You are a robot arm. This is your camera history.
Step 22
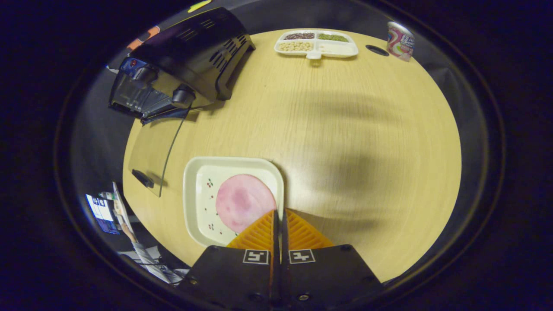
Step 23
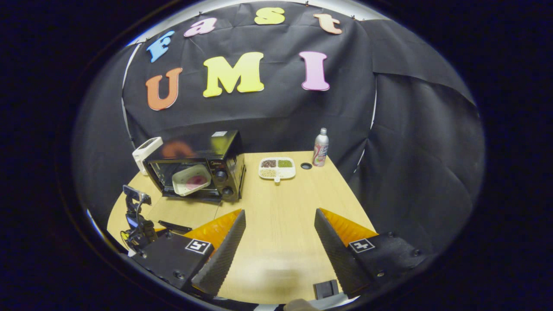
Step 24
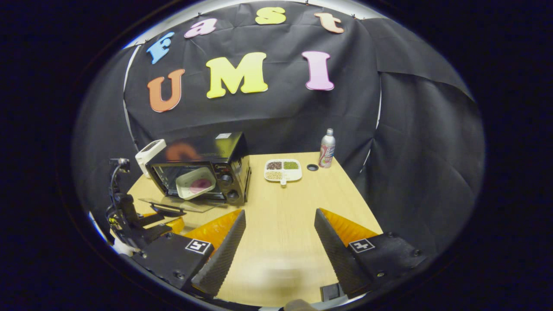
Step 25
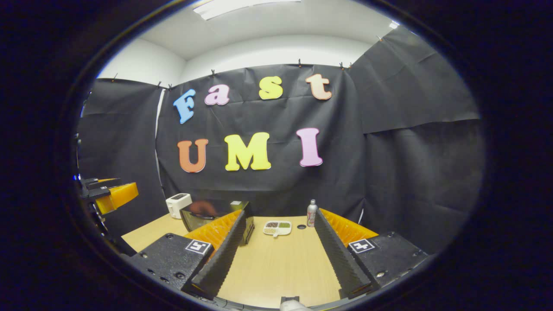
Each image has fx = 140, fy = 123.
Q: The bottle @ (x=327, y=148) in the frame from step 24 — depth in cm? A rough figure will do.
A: 56
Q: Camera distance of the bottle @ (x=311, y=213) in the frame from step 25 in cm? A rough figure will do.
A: 70
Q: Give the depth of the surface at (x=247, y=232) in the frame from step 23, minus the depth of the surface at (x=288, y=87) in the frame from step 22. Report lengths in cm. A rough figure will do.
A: 16
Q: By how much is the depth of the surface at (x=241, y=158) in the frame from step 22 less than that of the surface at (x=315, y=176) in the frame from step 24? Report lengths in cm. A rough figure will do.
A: 41
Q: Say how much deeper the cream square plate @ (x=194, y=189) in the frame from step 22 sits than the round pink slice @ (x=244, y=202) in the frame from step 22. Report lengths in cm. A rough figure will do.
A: 3
